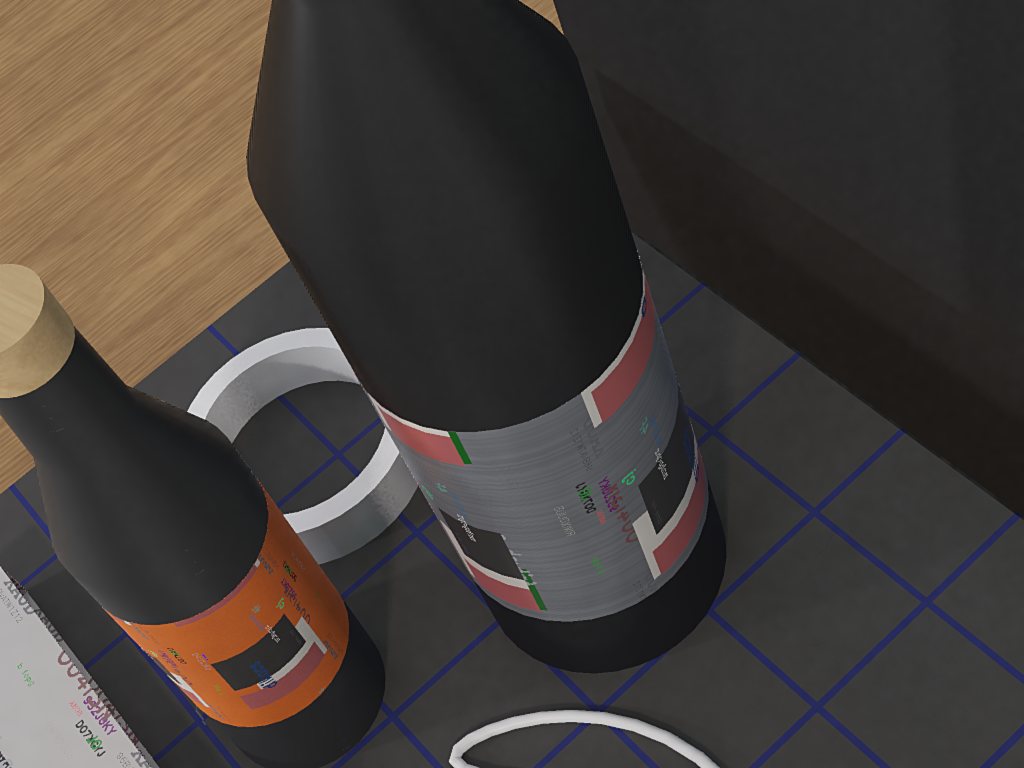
> Camera-to-bottle at (184, 545) range? Use inches. Tell me briefly.
19.2in or so.
> Can you tell how far the spot at (302, 676) is from the camera? Use inches. Answer in a sentence.
That's 21.9in.
> depth of the spot at (546, 441)
Use inches. Tell me briefly.
Looks like 18.8in.
> Which one's further back, the spot at (461, 572) or the spot at (354, 122)? Tell me briefly.
the spot at (461, 572)
> I want to know how far the spot at (167, 109) is from the camera. Use inches. Tell me briefly.
Estimated at 68.5in.
> Please tell me the depth of the spot at (270, 365) as seen from the camera. Use inches. Tell me briefly.
Close to 26.9in.
> I'd like the distance from the camera to the spot at (351, 373). Use inches. Answer in a sentence.
The depth is 27.0in.
> Distance of the spot at (270, 365) relative to the bottle at (184, 545)? Use inches. Tell me briefly.
Around 8.0in.
